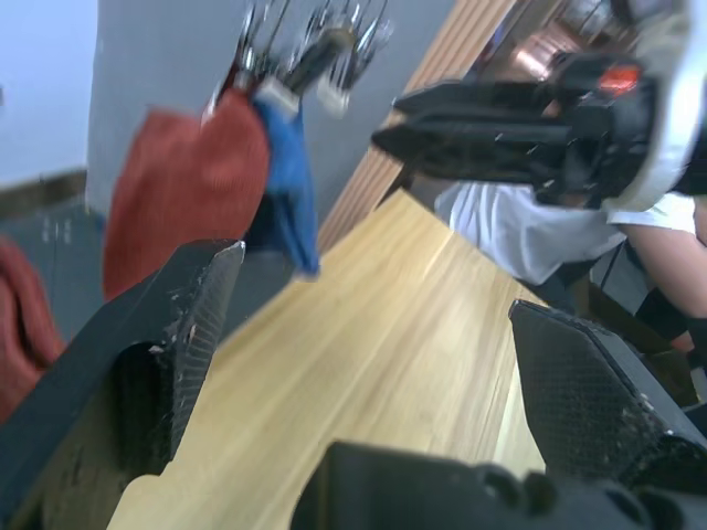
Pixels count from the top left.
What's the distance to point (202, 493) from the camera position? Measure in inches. 11.3 inches
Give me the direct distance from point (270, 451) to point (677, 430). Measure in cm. 29.9 centimeters
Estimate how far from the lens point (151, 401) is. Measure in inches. 2.5 inches
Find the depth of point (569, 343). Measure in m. 0.083 meters
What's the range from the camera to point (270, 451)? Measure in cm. 31.8 centimeters
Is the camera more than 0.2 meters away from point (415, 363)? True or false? true
